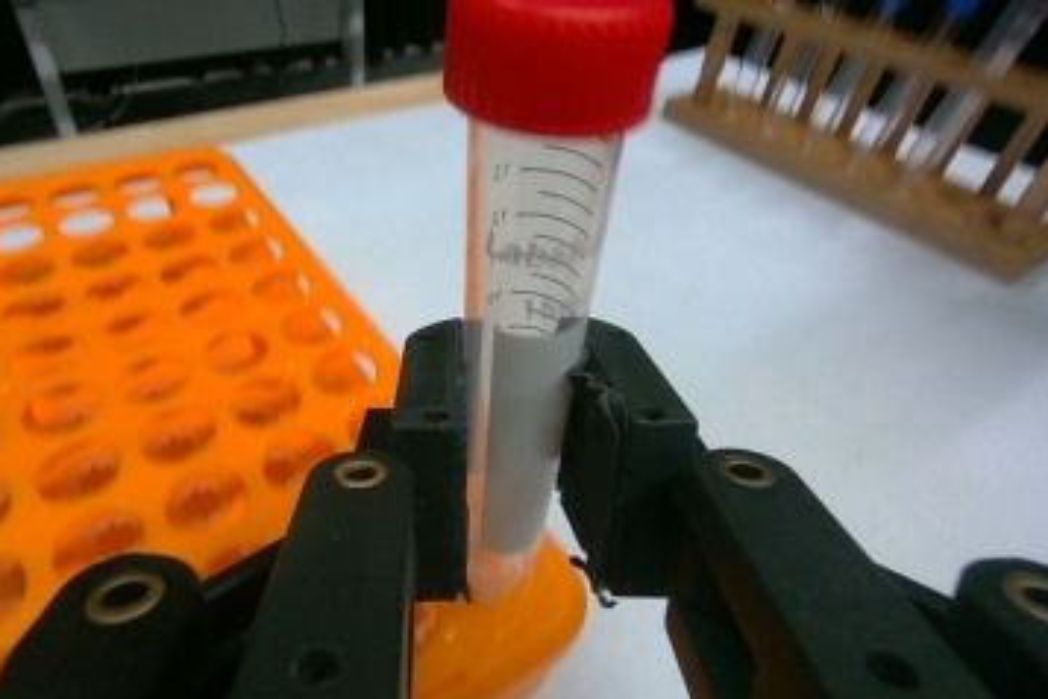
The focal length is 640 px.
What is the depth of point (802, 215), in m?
0.369
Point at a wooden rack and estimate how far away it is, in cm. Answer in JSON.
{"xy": [987, 227], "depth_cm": 34.3}
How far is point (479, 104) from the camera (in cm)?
6.4
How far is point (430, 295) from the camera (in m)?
0.284
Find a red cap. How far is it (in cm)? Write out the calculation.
Position in the image: (553, 60)
Edges: (447, 67), (659, 67)
Size in the image = 659 - 447 = 212 px
Actual size ~ 2.1 cm
Depth = focal length * actual size / size in the image = 640 * 2.1 / 212 = 6.3 cm
